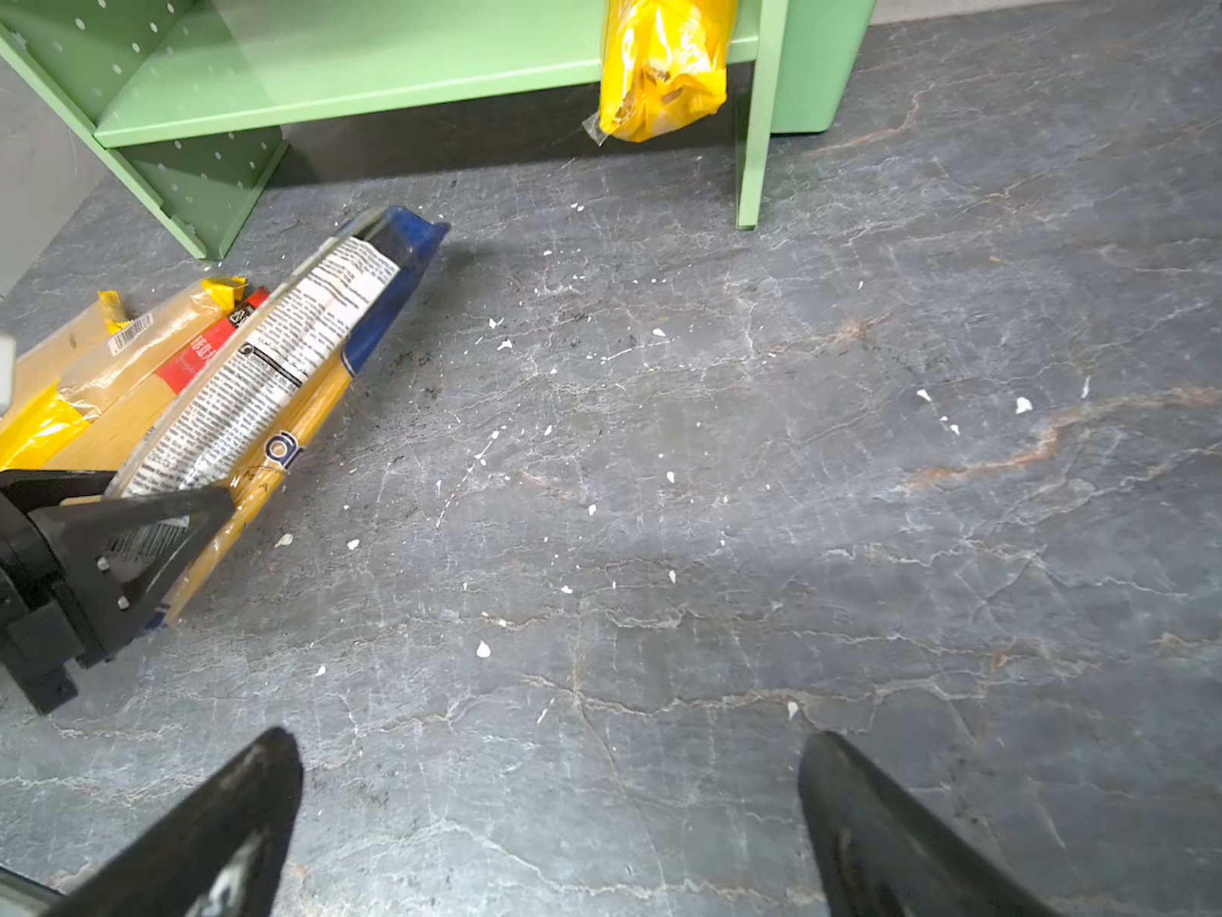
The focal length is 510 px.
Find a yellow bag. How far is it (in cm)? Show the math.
Position in the image: (663, 84)
Edges: (602, 66), (725, 73)
Span in pixels = sqrt((725 - 602)^2 + (73 - 66)^2) = 123 px
Actual span ≈ 5.5 cm
Depth = focal length * actual span / span in pixels = 510 * 5.5 / 123 = 22.8 cm
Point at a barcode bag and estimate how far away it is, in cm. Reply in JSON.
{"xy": [21, 441], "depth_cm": 39.2}
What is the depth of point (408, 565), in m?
0.317
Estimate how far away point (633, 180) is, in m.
0.435
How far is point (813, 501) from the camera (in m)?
0.285
